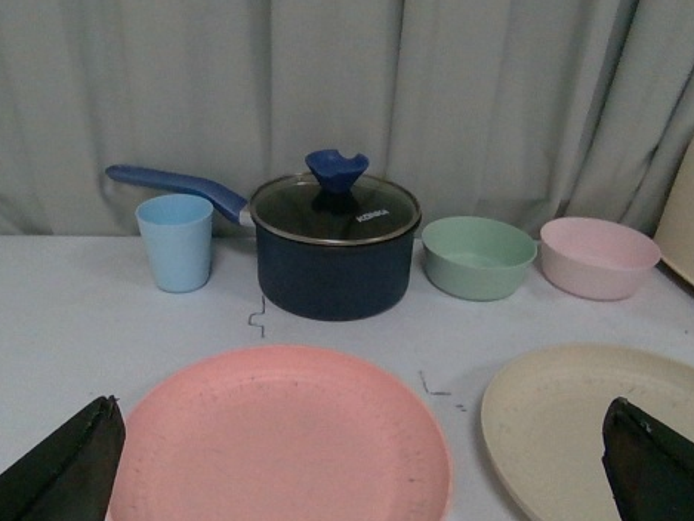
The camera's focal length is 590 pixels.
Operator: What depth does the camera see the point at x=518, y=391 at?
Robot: 481 millimetres
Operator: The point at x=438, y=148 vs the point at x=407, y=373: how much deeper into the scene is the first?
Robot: 130 millimetres
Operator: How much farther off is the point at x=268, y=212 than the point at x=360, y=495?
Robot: 170 millimetres
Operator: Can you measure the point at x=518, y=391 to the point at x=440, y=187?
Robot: 267 millimetres
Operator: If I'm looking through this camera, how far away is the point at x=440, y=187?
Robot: 670 millimetres
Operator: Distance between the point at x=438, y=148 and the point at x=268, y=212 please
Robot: 204 millimetres
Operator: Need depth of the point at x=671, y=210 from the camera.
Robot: 683 millimetres
